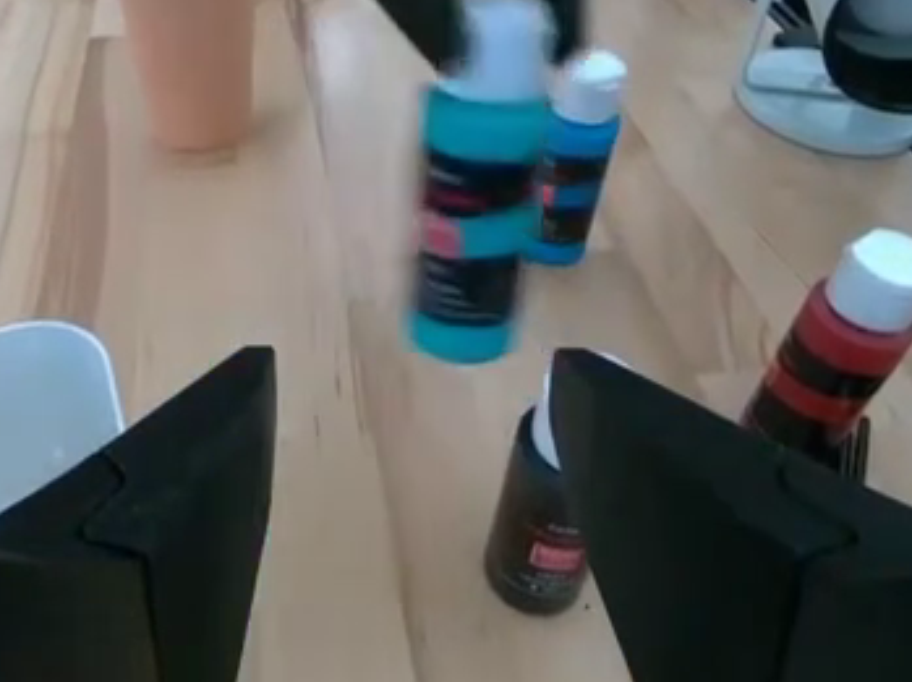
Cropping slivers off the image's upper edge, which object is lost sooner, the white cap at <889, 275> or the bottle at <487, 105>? the bottle
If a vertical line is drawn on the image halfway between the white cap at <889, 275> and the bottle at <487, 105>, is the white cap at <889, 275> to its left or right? right
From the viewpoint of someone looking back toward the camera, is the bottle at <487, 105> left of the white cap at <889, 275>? no
